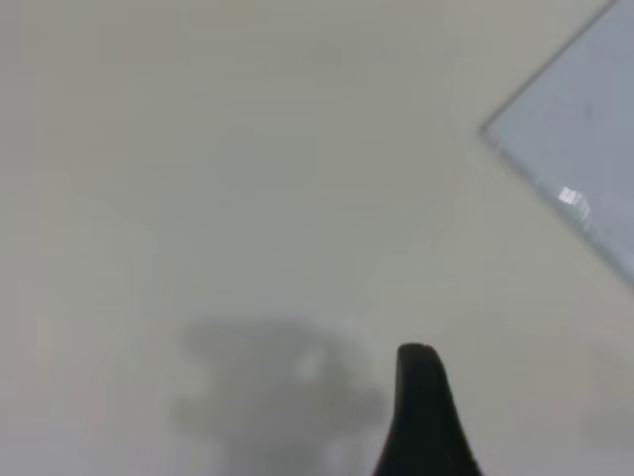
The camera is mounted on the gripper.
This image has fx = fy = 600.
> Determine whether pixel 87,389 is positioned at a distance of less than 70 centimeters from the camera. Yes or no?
yes
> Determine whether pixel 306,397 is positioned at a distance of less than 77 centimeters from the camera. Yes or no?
yes
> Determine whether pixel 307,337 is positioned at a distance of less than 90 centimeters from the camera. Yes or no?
yes
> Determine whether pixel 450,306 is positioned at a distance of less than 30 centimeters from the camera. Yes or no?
no
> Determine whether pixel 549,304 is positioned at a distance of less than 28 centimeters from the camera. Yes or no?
no
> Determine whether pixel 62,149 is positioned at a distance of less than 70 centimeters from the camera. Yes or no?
yes
